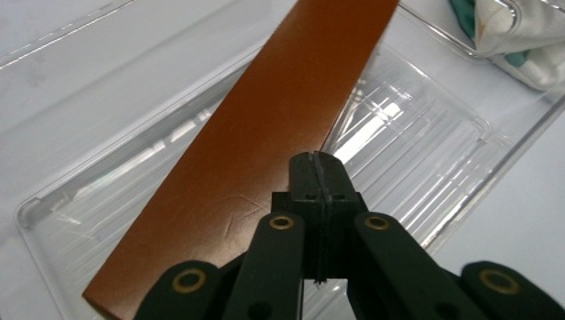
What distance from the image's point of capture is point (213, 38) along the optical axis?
219 mm

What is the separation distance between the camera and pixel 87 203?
0.552 ft

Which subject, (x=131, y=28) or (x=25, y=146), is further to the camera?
(x=131, y=28)

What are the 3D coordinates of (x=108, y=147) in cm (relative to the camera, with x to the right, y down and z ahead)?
(-11.1, -0.8, 18.3)

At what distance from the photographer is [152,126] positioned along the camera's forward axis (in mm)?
188

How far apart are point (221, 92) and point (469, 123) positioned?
16.6 cm

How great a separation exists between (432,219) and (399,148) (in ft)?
0.15

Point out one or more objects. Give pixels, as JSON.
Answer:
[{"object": "clear tray", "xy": [415, 134]}]

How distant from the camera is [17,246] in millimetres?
159

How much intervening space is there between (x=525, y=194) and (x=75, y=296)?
0.26 meters

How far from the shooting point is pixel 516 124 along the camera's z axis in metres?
0.19

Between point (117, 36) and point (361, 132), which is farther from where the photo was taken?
point (117, 36)

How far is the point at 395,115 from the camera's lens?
0.624 ft

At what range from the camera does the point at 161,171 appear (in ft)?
0.58

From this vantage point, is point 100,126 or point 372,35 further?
point 100,126

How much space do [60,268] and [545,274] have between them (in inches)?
10.15

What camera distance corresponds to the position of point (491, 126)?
0.19m

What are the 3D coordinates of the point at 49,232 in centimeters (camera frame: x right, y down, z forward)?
(-13.1, 4.1, 16.1)
